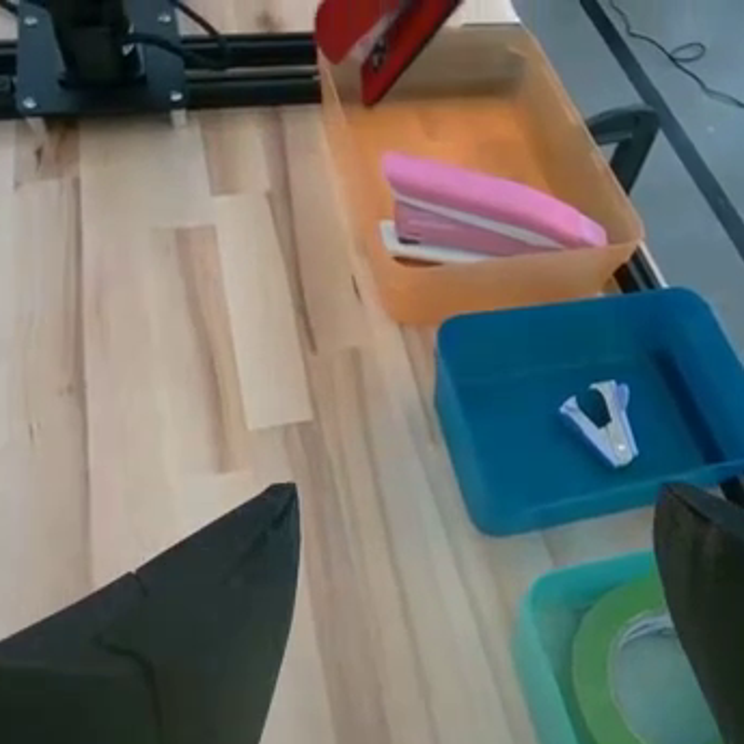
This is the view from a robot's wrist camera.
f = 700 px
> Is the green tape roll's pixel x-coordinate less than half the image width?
No.
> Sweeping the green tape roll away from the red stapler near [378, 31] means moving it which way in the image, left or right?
Right.
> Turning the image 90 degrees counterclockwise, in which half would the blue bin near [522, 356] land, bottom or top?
Top.
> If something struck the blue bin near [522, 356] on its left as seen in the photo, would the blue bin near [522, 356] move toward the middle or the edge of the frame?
The edge.
